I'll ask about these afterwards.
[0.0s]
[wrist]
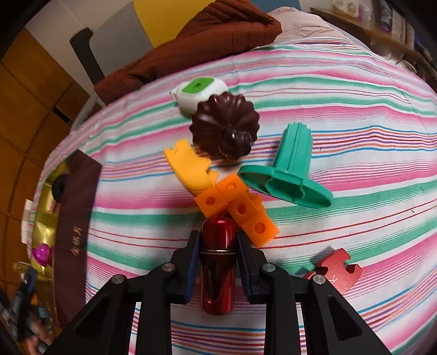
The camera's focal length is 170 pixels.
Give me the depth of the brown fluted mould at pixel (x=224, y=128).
5.0 in
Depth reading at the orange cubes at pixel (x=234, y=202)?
4.7 in
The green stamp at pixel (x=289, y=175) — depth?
4.1 in
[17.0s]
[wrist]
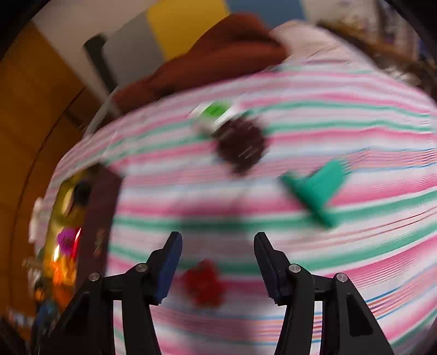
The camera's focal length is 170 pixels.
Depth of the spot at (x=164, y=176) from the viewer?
9.1 in
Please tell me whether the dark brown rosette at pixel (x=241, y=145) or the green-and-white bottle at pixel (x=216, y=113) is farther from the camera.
the green-and-white bottle
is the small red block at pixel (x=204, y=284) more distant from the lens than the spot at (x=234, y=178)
no
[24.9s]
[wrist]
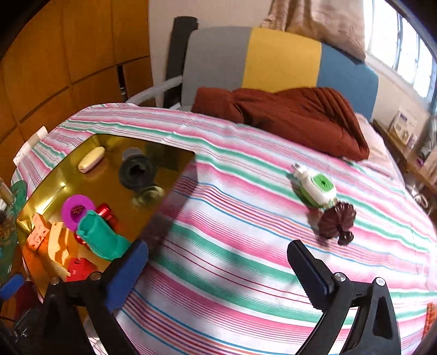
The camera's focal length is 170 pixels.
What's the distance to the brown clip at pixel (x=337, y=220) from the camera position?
7.0 in
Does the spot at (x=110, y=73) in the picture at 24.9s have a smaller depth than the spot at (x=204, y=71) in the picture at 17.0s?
no
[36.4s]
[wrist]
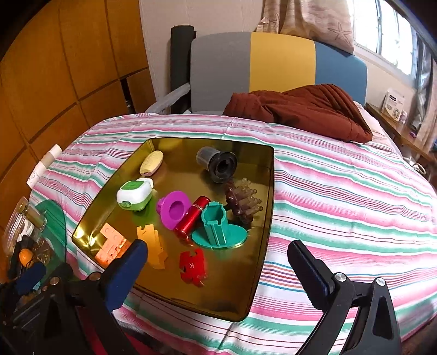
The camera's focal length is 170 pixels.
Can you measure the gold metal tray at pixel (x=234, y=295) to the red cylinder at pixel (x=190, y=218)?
4.6 in
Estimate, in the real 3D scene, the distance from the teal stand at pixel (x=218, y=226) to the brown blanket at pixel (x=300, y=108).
16.9 in
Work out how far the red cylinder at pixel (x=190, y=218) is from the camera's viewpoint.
8.9 in
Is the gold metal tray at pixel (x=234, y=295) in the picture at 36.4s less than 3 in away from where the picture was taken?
no
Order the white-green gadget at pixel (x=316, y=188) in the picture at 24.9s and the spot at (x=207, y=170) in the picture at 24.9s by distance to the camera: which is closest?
the white-green gadget at pixel (x=316, y=188) in the picture at 24.9s
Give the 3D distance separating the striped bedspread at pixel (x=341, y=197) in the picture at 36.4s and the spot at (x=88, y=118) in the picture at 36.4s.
45.4 in
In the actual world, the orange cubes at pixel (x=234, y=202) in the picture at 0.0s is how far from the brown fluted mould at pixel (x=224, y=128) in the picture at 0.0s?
2.3 in
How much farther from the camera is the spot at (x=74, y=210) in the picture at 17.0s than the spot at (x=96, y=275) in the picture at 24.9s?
9.7 in
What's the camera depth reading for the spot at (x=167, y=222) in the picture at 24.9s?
7.3 in
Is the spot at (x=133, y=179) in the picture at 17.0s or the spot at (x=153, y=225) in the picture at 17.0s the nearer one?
the spot at (x=153, y=225) in the picture at 17.0s
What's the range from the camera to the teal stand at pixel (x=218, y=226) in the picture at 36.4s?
7.1 in
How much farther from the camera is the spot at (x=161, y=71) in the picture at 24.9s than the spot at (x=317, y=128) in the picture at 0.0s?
37.2 in
